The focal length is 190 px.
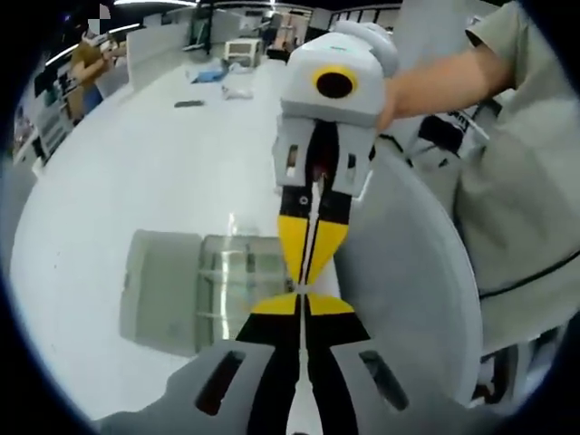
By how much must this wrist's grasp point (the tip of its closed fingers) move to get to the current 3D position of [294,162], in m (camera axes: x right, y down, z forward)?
(-0.001, -0.086, 0.016)

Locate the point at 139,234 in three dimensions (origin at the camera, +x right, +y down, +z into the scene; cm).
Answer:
(-23.8, 3.5, 21.2)

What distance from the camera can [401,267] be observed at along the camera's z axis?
254mm

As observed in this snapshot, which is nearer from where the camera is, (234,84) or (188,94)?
(188,94)

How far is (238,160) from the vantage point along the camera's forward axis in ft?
1.29

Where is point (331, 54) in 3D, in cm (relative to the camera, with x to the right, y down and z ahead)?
(1.8, -8.8, 8.1)

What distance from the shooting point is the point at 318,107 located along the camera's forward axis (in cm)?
12.2

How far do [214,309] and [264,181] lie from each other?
25.2 centimetres

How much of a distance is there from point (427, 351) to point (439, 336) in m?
0.03

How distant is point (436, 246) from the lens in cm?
21.4

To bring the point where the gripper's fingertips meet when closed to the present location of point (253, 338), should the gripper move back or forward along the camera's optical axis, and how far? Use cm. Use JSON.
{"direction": "back", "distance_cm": 6.0}

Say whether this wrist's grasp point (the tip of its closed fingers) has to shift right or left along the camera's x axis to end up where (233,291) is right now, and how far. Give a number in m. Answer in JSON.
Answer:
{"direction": "left", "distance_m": 0.089}

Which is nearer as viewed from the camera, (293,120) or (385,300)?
(293,120)

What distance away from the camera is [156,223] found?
268 millimetres

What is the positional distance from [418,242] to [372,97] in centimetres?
22.2

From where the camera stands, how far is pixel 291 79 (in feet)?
0.33

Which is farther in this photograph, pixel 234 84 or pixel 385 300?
pixel 234 84

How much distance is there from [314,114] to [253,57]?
112.2 centimetres

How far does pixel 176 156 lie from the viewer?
0.37 m

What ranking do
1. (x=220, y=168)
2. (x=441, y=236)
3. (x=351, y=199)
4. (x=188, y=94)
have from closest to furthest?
(x=351, y=199)
(x=441, y=236)
(x=220, y=168)
(x=188, y=94)

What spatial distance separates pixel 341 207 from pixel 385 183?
0.20 metres

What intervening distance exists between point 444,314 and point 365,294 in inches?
5.25

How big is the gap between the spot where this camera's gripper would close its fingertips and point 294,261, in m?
0.02

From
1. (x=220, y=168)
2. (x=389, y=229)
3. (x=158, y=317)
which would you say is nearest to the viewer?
(x=158, y=317)

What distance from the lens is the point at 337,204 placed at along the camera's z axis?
0.13 meters

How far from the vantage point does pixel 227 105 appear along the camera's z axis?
54.8 centimetres

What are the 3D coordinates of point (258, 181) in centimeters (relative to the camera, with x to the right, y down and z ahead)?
(-7.9, -5.8, 37.2)
